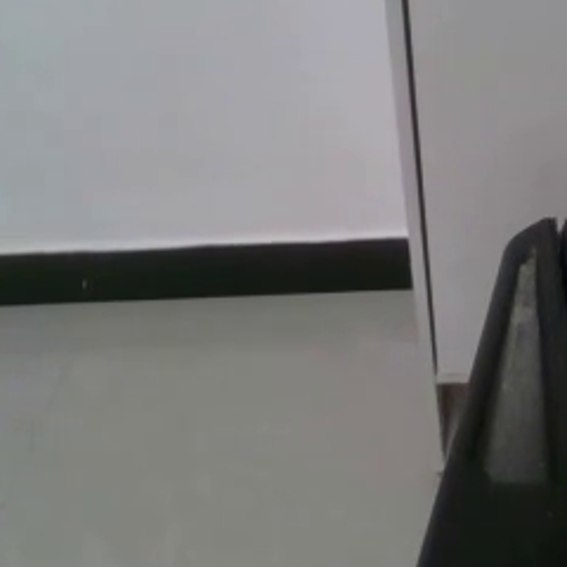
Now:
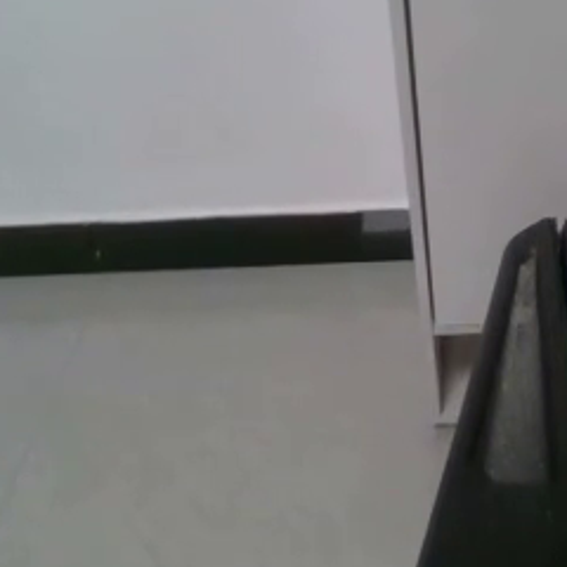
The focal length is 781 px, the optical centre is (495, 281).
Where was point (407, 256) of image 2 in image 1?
[408, 282]
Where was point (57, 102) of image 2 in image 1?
[39, 128]
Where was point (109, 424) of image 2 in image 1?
[93, 469]
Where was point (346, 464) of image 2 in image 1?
[342, 515]
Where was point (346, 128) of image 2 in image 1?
[344, 155]
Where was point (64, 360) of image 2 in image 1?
[47, 398]
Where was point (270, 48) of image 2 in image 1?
[264, 72]
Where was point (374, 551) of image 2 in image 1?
out of view
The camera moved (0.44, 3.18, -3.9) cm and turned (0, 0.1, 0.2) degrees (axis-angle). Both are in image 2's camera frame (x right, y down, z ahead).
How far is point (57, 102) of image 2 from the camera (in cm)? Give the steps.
Same point in image 1: (39, 128)
Lens distortion: small
With the camera's turn undone = (39, 128) rotated by (0, -0.1, -0.2) degrees = (37, 129)
Shift in y = 129 - 102 = 27 px
Pixels from centre = 129 - 281 = -152 px
Depth = (focal length * move down - pixels from centre * move ahead) / shift = (781 * 3.18 - (-152) * (-3.9)) / 27 = (2483.58 - 592.8) / 27 = 1890.78 / 27 = 70.0 cm
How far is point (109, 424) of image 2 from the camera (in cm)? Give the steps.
Same point in image 1: (93, 469)
Lens distortion: small
With the camera's turn undone = (93, 469) rotated by (0, -0.1, -0.2) degrees = (92, 471)
Shift in y = 471 - 424 = 47 px
Pixels from centre = 471 - 281 = 190 px
Depth = (focal length * move down - pixels from centre * move ahead) / shift = (781 * 3.18 - 190 * (-3.9)) / 47 = (2483.58 - (-741)) / 47 = 3224.58 / 47 = 68.6 cm
